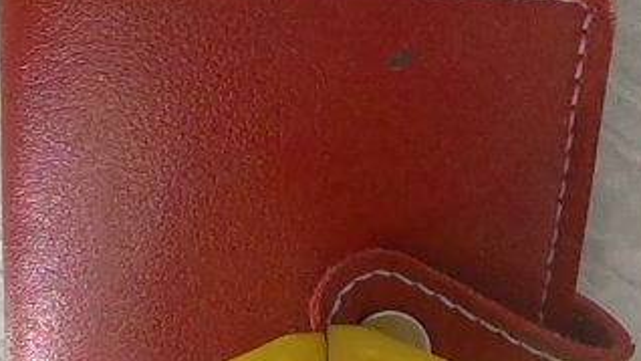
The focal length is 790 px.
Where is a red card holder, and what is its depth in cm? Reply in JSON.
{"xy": [263, 144], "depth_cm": 9.3}
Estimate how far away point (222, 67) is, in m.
0.091
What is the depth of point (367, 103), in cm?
9.0
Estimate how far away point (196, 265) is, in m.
0.097
